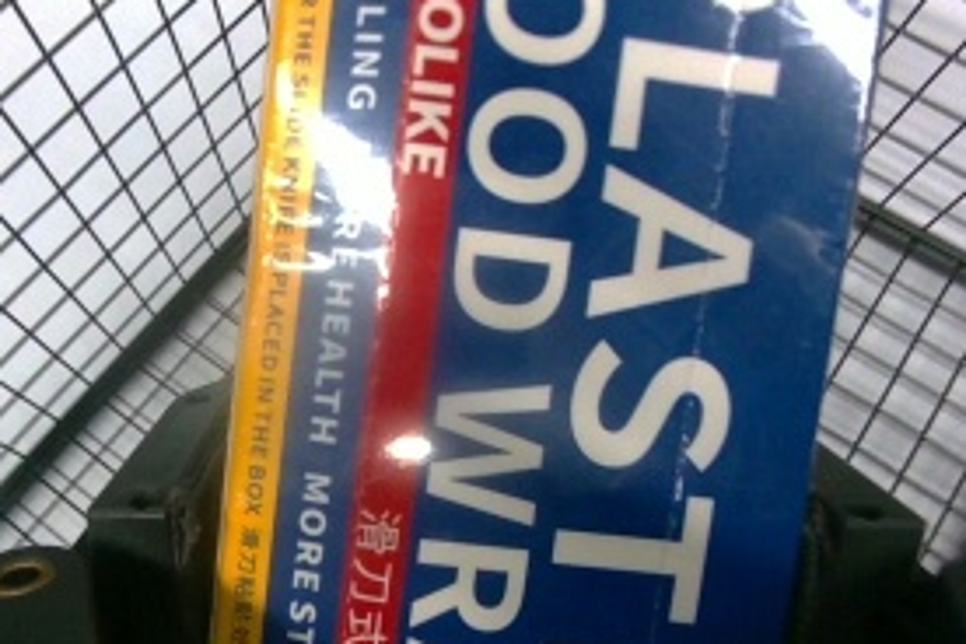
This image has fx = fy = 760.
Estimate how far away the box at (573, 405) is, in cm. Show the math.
Real span ≈ 4.3 cm
Opposite edges: (240, 371), (814, 430)
Apparent span = √((814 - 240)² + (430 - 371)²) = 577 px
Depth = focal length × real span / apparent span = 760 × 4.3 / 577 = 5.7 cm
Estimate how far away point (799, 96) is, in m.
0.053
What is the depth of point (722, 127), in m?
0.053
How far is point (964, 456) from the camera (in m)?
0.190
